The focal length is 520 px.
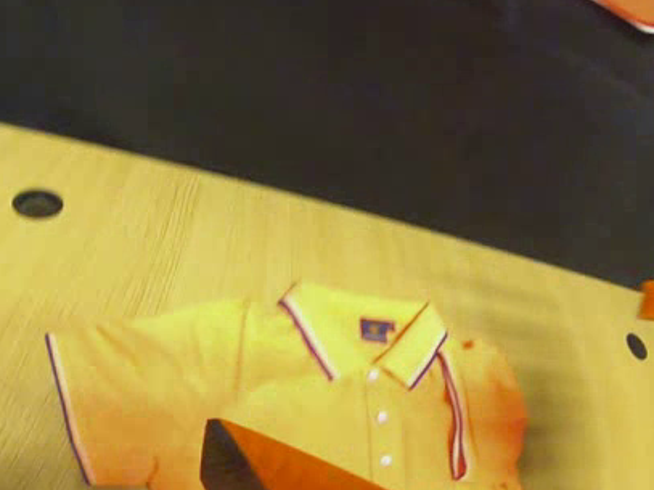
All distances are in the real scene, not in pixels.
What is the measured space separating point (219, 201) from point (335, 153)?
0.153 m

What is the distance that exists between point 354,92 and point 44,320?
415 millimetres

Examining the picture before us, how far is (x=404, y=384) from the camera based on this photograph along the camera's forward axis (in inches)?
17.88

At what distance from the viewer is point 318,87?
21.55 inches

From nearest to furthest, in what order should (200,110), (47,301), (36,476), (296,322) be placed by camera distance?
1. (36,476)
2. (47,301)
3. (296,322)
4. (200,110)

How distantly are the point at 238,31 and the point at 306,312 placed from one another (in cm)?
32.4

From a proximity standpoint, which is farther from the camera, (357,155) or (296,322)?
(357,155)

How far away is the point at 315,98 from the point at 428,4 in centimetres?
17.8

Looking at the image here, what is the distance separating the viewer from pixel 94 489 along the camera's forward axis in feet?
0.885

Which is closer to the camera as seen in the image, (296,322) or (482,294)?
(296,322)

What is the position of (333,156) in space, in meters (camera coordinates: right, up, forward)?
(0.011, 0.116, 0.611)

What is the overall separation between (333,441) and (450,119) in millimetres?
409

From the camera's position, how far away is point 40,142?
0.553 m

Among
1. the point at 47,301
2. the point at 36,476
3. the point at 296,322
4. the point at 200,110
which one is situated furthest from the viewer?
the point at 200,110

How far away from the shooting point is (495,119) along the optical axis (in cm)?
58.9

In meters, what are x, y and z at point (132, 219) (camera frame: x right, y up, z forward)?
(-0.200, 0.030, 0.502)

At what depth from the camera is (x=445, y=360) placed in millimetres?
493

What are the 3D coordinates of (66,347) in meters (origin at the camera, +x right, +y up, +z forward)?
(-0.189, -0.092, 0.344)

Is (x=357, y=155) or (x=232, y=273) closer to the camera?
(x=232, y=273)

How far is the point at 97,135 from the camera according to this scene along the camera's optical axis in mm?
565

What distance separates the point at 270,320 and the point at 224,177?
25.6 centimetres

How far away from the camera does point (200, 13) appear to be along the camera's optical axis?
0.472m

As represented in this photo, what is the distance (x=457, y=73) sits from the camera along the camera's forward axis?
21.38 inches
